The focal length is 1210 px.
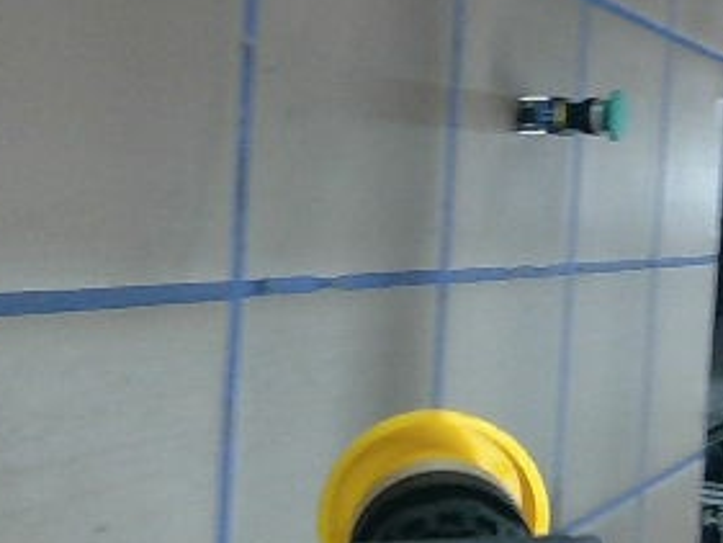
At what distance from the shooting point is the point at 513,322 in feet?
3.086

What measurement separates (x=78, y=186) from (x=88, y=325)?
0.207 ft

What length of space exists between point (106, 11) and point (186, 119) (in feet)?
0.235

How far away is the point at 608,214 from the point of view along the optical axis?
1.099 metres

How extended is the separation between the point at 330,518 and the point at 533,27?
0.786m

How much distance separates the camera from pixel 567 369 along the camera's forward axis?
103.8 cm

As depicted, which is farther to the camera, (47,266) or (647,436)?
(647,436)

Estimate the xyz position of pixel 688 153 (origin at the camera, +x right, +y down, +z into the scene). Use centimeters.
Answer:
(35.4, -12.8, 129.5)

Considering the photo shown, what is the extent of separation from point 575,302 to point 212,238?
1.636 feet

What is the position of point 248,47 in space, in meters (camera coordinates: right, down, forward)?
(-0.060, -0.118, 0.638)

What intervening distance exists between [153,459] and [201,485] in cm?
4.3

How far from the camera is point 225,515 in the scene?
640 millimetres

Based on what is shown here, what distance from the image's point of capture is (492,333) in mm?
910

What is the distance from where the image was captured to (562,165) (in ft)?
3.302

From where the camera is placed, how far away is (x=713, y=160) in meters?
1.371

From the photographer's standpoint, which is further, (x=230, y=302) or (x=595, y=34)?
(x=595, y=34)

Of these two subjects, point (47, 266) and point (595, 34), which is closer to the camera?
point (47, 266)

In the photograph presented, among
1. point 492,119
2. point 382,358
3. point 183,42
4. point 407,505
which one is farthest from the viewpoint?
point 492,119

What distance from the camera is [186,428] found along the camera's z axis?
0.609m

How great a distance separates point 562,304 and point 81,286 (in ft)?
1.844

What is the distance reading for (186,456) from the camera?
61.0 centimetres

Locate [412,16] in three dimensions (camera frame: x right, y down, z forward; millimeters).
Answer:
(34, -167, 786)

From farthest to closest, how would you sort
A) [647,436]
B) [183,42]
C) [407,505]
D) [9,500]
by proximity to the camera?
[647,436] → [183,42] → [9,500] → [407,505]
